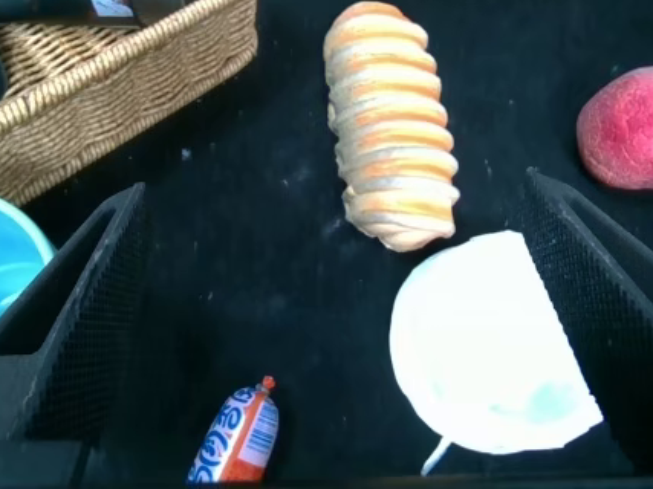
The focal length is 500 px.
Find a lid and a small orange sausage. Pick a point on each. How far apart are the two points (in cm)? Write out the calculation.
Lid: pixel (487, 344), depth ≈ 24.6 cm
Small orange sausage: pixel (239, 436), depth ≈ 20.1 cm
Offset in the image plane ≈ 12.1 cm
Depth offset = 24.6 − 20.1 = 4.5 cm
Total distance = √(offset in the image plane² + depth offset²) = √(12.1² + 4.5²) = 12.9 cm
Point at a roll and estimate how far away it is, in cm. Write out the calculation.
Position in the image: (392, 121)
Edge pixels: (335, 135), (447, 115)
Apparent size = √((447 − 335)² + (135 − 115)²) = 114 px
Physical size ≈ 5.9 cm
Depth = focal length × physical size ÷ apparent size = 500 × 5.9 ÷ 114 = 25.9 cm
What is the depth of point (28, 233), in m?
0.154
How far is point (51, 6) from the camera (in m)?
0.263
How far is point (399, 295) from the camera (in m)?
0.254
